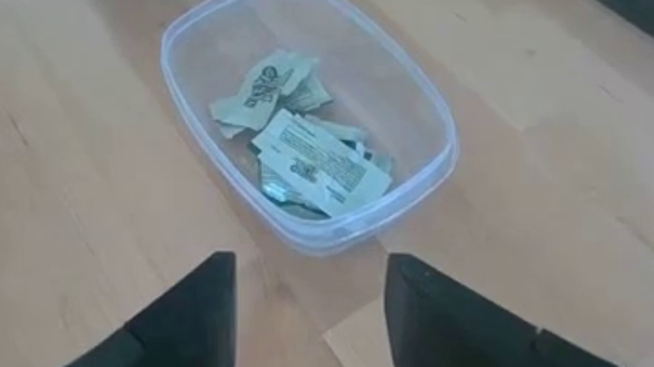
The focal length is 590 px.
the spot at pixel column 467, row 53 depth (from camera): 13 inches
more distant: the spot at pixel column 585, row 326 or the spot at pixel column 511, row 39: the spot at pixel column 511, row 39
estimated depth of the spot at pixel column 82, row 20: 14 inches
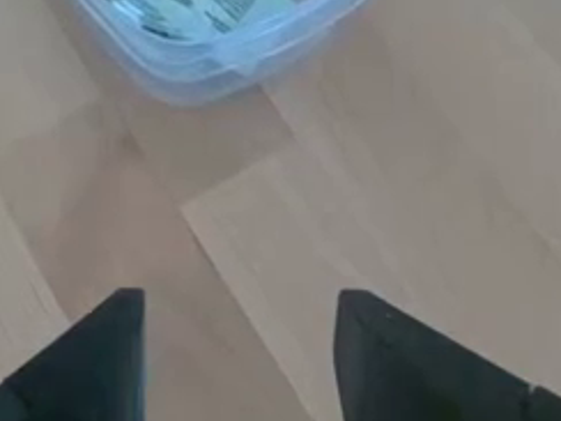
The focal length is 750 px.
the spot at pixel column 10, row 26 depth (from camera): 10 inches
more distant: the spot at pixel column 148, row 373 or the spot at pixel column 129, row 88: the spot at pixel column 129, row 88
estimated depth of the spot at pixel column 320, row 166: 10 inches
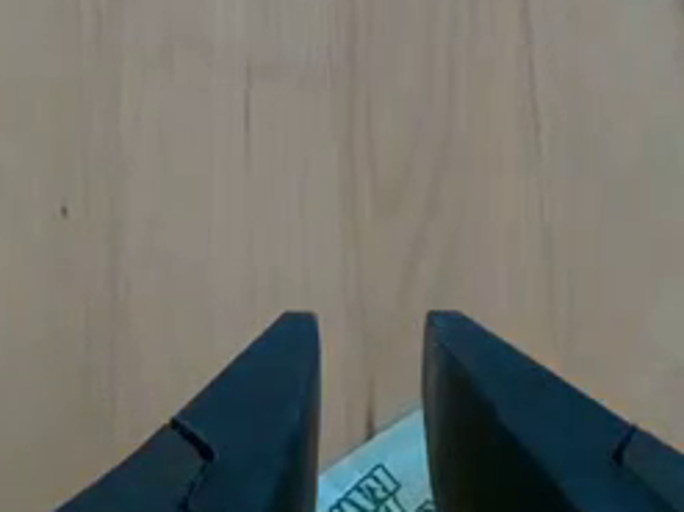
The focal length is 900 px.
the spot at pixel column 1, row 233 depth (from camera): 7 inches
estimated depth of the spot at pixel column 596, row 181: 8 inches
